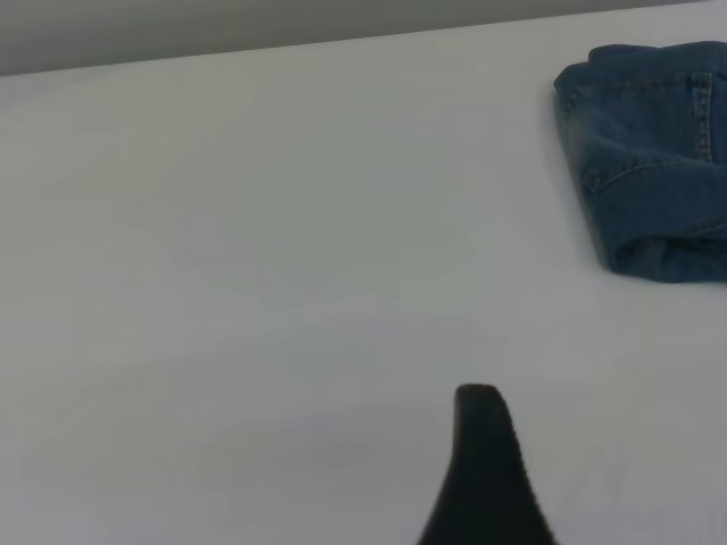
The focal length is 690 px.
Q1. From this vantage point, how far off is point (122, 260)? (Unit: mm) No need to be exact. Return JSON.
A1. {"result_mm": 550}

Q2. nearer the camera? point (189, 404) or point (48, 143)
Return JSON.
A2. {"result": "point (189, 404)"}

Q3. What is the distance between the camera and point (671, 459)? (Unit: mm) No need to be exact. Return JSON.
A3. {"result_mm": 467}

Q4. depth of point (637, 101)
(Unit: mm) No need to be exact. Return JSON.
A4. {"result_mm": 603}

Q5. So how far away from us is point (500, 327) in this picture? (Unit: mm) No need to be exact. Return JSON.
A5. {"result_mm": 524}

